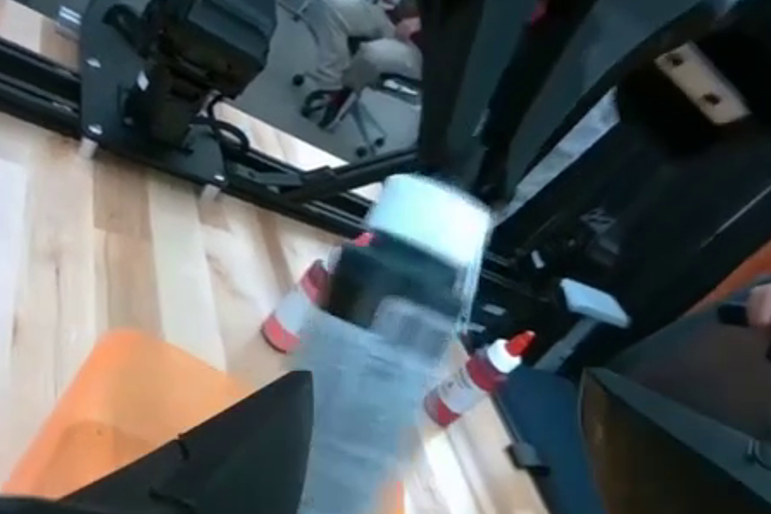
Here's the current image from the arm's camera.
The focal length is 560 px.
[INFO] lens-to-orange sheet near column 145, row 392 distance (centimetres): 30
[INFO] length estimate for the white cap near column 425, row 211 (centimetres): 3
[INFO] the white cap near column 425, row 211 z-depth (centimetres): 13
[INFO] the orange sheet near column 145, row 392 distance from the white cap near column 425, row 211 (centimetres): 24
